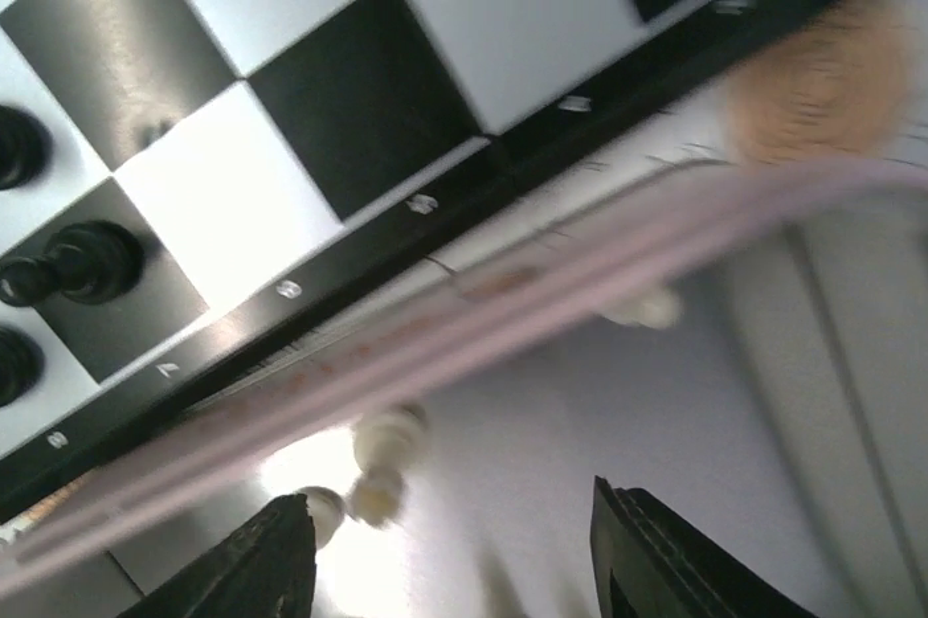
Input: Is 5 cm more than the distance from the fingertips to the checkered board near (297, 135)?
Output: No
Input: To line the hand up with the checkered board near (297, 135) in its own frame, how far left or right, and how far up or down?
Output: 3.2 cm left, 5.8 cm up
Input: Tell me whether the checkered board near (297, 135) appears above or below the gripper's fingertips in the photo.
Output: Above
